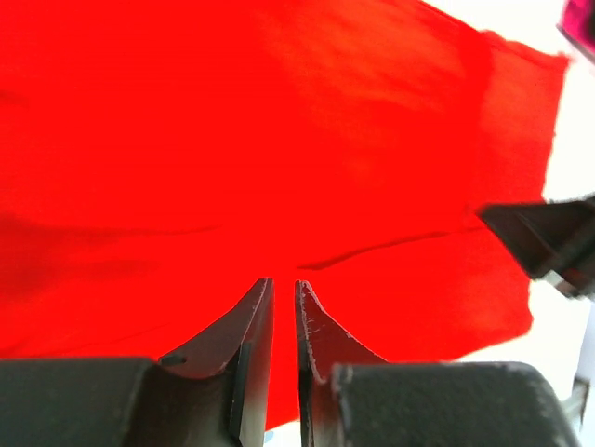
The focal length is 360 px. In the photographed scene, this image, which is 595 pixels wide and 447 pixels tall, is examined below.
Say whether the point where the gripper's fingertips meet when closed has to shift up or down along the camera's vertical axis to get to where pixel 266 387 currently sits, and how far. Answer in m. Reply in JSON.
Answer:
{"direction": "down", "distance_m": 0.029}

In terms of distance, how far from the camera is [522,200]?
1.359 ft

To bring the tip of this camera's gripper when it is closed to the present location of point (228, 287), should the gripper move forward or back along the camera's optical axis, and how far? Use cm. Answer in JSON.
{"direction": "forward", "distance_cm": 8.3}

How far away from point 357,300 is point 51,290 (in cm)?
20.8

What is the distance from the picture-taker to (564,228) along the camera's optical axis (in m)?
0.253

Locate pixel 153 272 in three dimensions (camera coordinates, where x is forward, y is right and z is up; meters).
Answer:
(0.204, -0.085, -0.026)

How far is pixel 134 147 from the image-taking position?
18.8 centimetres

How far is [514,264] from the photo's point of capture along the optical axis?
1.402 feet

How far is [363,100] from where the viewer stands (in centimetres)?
26.5

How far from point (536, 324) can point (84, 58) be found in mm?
576

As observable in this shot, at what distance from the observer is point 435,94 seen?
0.305 m

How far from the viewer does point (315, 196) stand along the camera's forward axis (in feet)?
0.841

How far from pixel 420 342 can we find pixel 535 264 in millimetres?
135

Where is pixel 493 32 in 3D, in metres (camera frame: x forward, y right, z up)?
(0.332, 0.176, 0.180)

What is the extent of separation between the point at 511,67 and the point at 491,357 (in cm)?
32.9

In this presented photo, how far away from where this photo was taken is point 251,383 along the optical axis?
0.273ft

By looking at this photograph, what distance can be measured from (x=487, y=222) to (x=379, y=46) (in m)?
0.167

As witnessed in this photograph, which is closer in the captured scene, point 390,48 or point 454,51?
point 390,48

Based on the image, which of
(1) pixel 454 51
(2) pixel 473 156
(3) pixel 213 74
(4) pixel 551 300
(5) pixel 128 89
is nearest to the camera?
(5) pixel 128 89

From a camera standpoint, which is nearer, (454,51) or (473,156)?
(454,51)

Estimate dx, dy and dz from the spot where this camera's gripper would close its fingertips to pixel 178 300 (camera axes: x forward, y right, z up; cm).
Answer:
(6.6, -6.6, -1.9)

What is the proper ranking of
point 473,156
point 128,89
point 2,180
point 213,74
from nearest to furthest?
point 2,180
point 128,89
point 213,74
point 473,156

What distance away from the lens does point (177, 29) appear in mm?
190

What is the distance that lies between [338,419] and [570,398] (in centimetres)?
78.2

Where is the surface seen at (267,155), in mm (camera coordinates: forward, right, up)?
(231, -23, 45)

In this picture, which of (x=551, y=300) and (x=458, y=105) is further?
(x=551, y=300)

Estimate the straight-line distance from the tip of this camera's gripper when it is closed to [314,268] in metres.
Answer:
0.120
